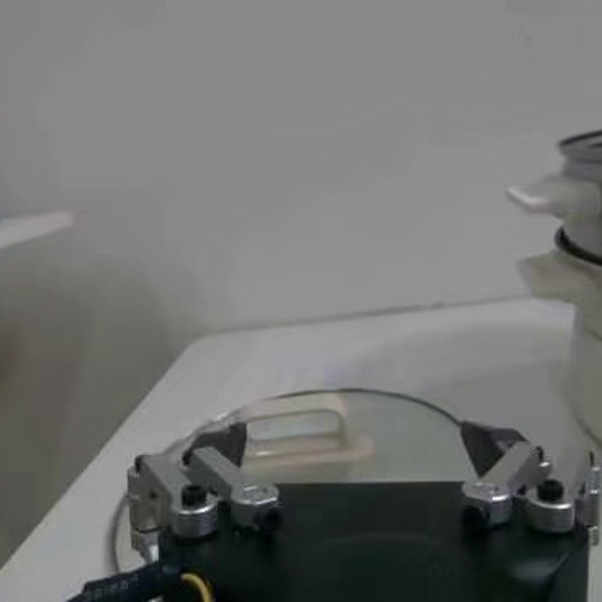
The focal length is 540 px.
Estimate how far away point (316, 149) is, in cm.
69.7
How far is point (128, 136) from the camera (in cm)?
71.5
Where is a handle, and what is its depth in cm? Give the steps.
Pixel: (563, 197)
Edge pixels: (507, 197), (601, 197)
Size in pixels = 601 − 507 = 94 px
True size ≈ 5.8 cm
Distance from the camera = focal length × true size ÷ size in pixels = 540 × 5.8 ÷ 94 = 33.3 cm
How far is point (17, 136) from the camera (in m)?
0.730
